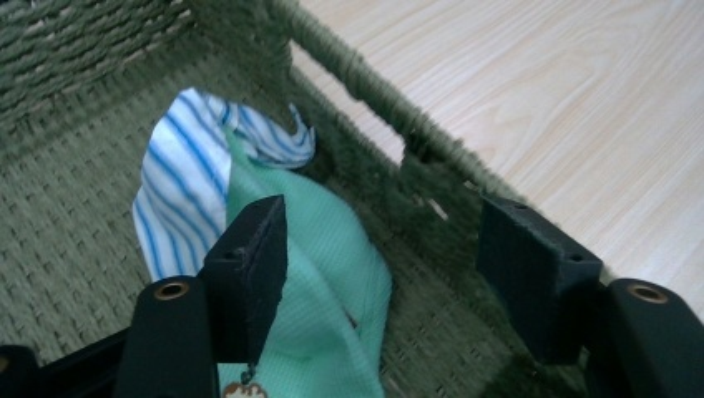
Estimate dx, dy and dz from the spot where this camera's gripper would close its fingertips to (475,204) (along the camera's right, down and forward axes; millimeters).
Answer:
(34, -6, 13)

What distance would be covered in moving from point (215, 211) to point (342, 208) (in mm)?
68

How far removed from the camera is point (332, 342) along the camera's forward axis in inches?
6.61

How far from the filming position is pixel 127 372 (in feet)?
0.163

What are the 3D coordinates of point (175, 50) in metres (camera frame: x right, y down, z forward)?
(-0.140, -0.118, 0.283)

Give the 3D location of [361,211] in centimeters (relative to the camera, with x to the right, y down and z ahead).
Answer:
(0.6, 0.8, 23.2)

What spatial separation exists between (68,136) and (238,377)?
0.687ft

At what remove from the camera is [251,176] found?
186 mm

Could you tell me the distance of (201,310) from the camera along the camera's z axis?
0.201 ft

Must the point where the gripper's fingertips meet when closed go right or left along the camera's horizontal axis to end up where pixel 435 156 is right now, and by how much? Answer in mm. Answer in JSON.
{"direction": "right", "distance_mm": 20}

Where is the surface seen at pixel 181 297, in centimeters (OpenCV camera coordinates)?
(-3.0, 1.8, 6.4)

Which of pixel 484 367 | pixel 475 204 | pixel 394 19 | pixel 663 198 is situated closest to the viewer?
pixel 475 204

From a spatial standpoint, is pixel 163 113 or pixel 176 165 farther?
pixel 163 113

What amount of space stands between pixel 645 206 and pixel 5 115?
0.439m

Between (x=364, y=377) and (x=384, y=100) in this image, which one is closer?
(x=384, y=100)

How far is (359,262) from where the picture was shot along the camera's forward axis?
19.2cm

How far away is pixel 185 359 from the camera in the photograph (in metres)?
0.052

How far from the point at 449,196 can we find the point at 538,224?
2.26 inches

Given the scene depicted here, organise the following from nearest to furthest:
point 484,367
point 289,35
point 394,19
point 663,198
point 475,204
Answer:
point 475,204
point 289,35
point 484,367
point 663,198
point 394,19

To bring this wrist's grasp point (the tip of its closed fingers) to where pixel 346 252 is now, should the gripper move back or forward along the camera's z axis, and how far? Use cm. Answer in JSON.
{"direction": "forward", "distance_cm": 7.6}

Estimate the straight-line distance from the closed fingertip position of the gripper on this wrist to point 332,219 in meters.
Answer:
0.084

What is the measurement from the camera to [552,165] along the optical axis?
0.248 meters

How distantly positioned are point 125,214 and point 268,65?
0.133m

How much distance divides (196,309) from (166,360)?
0.036 feet

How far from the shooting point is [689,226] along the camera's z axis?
0.755 ft

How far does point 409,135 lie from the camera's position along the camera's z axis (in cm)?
12.9
